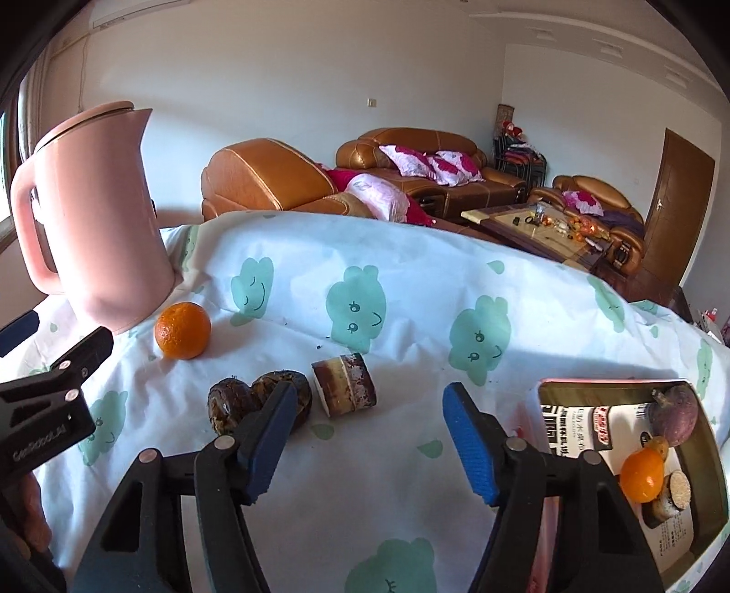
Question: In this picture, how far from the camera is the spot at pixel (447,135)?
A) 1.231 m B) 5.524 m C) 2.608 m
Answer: C)

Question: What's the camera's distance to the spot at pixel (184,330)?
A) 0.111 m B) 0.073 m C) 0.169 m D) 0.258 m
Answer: C)

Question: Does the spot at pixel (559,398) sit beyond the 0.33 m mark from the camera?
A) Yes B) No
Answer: B)

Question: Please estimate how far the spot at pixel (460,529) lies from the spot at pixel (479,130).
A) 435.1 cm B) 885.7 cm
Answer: A)

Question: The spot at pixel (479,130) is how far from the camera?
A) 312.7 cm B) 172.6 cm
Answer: A)

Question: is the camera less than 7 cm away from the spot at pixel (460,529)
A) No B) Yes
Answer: A)

